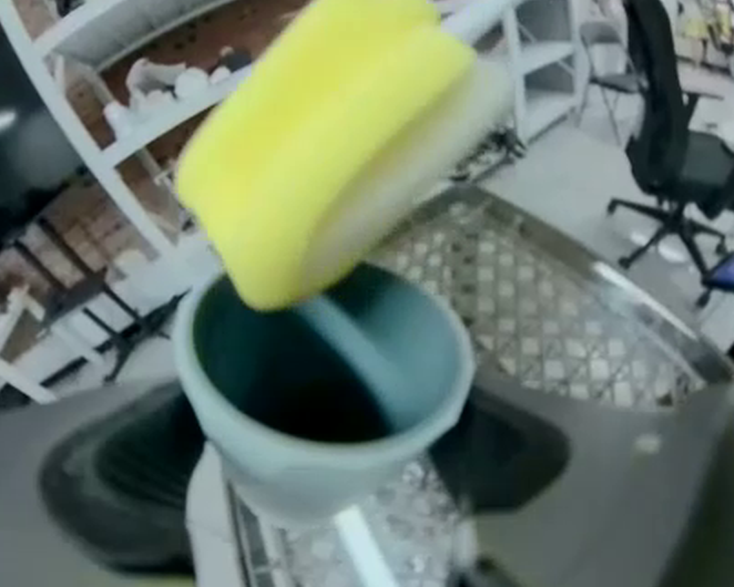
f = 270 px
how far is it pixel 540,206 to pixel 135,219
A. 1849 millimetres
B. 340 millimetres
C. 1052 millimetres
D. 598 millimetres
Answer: A
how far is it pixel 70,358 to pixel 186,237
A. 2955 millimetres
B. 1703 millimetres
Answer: B
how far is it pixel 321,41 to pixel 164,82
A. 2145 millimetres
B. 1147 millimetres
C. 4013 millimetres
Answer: B
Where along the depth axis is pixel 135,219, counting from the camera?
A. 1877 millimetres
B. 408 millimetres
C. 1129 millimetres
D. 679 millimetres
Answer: D
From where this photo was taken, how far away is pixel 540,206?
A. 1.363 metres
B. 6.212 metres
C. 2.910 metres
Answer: A
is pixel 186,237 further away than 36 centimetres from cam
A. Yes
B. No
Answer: A
